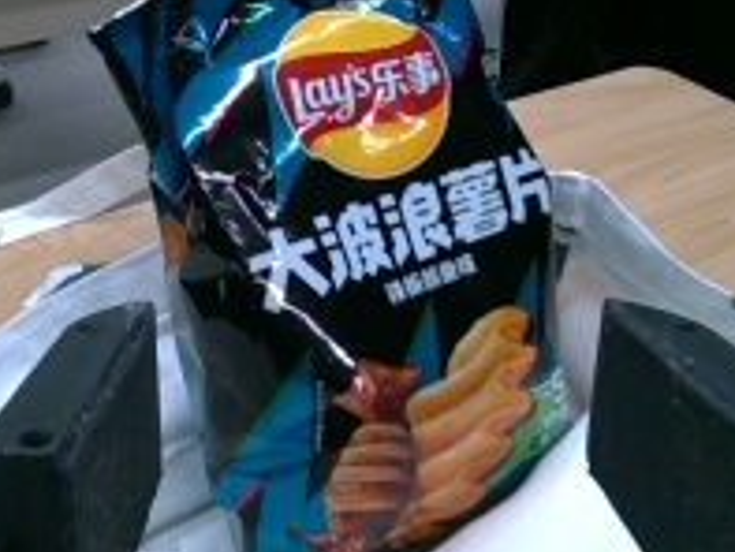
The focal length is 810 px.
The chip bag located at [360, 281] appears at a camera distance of 9.4 in.
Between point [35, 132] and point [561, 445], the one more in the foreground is point [561, 445].
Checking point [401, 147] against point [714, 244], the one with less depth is point [401, 147].
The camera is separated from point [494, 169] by 10.6 in.
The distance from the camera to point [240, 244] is 8.8 in.
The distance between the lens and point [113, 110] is 71.2 in.
